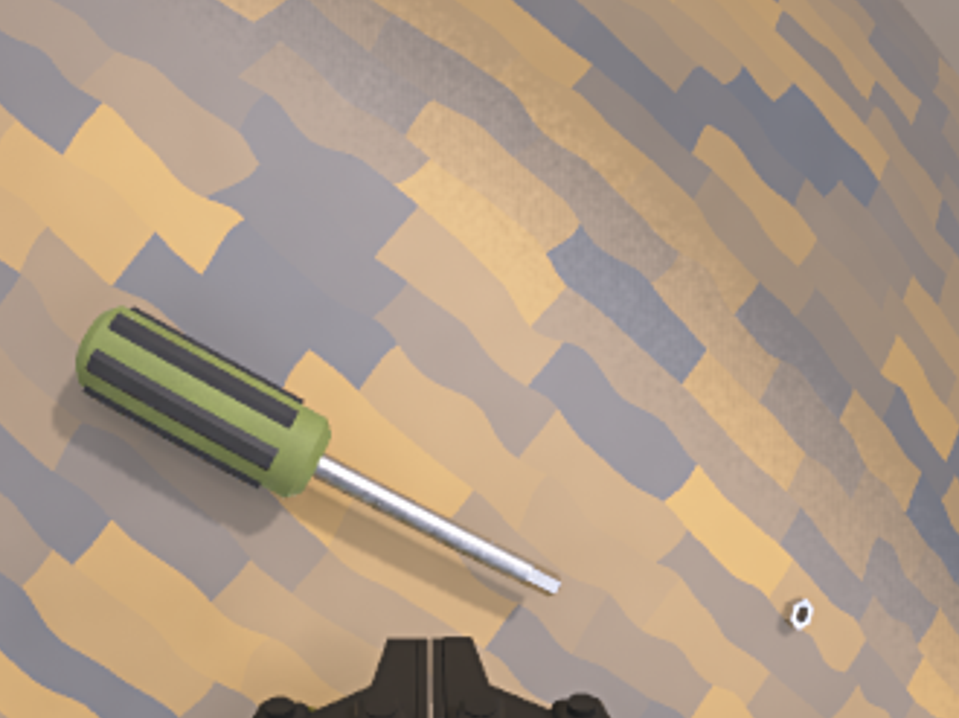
Own-frame vertical end effector shift toward the screwdriver seen at (251, 428) ... Up
end effector centering move for the spot at pixel (390, 527) ... 0.4 inches left, then 0.0 inches up
lateral correction for the nut seen at (791, 611) ... 5.0 inches right
forward reach from fingertips to the nut seen at (791, 611) ... 3.3 inches
end effector tip to the spot at pixel (425, 498) distance ... 2.9 inches
the screwdriver seen at (251, 428) depth from viewpoint ... 6.3 inches
hand lateral shift for the screwdriver seen at (251, 428) ... 1.6 inches left
